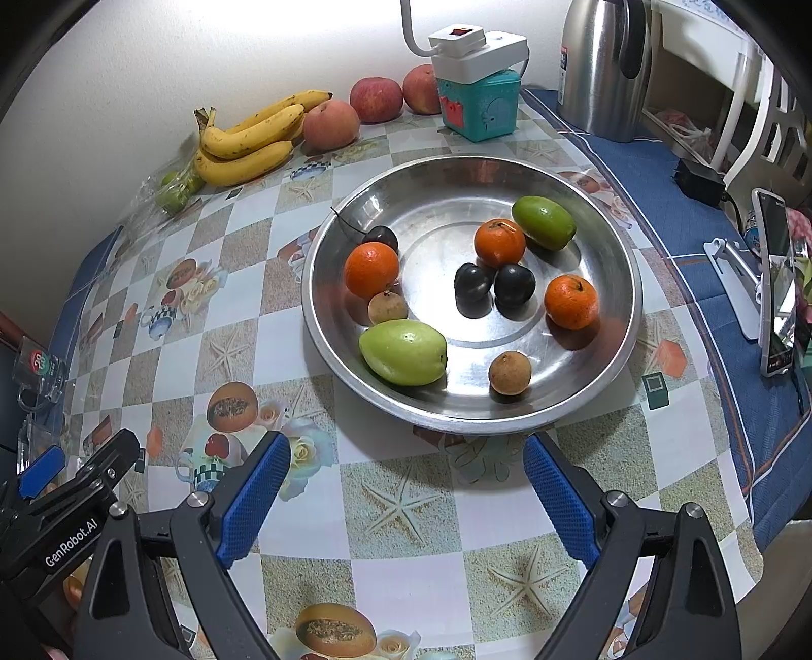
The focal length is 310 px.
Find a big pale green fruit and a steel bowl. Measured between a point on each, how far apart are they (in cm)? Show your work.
Big pale green fruit: at (404, 351), depth ≈ 17.1 cm
Steel bowl: at (435, 200), depth ≈ 25.7 cm
Gap across the image ≈ 13.8 cm
Depth gap = 25.7 - 17.1 = 8.6 cm
Straight-line distance = √(gap across the image² + depth gap²) = √(13.8² + 8.6²) = 16.3 cm
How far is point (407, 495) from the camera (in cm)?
17.0
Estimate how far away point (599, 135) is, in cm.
28.9
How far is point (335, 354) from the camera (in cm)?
18.0
